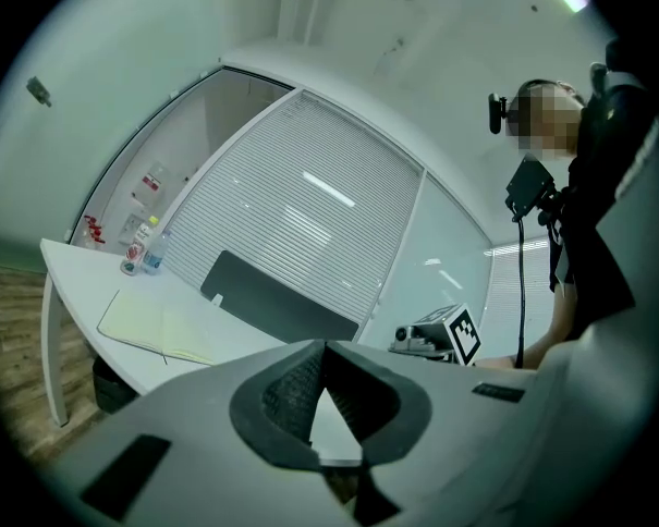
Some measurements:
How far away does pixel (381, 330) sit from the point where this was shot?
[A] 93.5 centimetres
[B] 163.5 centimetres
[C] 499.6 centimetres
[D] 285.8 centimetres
[A]
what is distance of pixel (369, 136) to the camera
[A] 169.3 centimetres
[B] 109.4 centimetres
[B]
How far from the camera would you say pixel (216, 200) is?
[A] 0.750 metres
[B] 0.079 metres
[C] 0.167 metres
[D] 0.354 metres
[A]
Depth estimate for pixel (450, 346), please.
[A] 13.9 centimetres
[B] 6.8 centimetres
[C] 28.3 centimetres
[A]
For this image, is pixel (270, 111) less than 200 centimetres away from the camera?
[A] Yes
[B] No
[A]
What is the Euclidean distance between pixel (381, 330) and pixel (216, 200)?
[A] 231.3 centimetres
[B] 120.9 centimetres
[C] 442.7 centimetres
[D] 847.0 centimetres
[B]
